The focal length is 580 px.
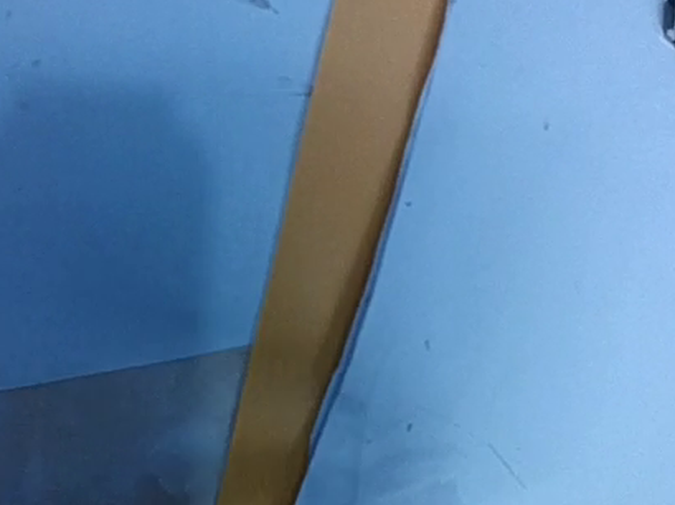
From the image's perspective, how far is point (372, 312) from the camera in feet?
0.343

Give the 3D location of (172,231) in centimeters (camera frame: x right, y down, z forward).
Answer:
(-2.5, -0.3, 8.6)

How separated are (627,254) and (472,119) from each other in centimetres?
6.1

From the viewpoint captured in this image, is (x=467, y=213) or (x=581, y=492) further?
(x=581, y=492)

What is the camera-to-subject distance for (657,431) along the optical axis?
0.539ft

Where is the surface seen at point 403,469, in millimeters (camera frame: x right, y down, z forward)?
(15, 45, 117)

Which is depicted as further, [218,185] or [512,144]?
[512,144]

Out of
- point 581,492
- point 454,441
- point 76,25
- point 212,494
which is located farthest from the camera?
point 581,492

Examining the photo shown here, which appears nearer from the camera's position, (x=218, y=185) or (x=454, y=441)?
(x=218, y=185)

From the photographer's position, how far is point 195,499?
3.84 inches

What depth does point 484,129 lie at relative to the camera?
10.8 centimetres

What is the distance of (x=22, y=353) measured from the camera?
79 millimetres

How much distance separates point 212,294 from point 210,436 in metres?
0.026

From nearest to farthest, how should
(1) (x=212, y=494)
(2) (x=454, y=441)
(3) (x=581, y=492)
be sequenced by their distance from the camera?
(1) (x=212, y=494)
(2) (x=454, y=441)
(3) (x=581, y=492)

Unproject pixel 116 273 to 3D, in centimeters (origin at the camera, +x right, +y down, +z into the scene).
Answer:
(-3.3, 0.3, 8.3)

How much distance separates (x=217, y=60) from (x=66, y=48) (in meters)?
0.023

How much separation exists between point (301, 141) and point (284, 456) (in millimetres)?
57

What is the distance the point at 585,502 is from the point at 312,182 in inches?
5.15

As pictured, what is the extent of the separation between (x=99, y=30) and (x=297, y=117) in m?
0.034

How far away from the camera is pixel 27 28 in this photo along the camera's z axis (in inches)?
2.76

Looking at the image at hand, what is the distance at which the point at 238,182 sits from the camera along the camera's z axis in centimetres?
8.9

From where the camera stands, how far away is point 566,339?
131mm

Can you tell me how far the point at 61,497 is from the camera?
0.282 ft
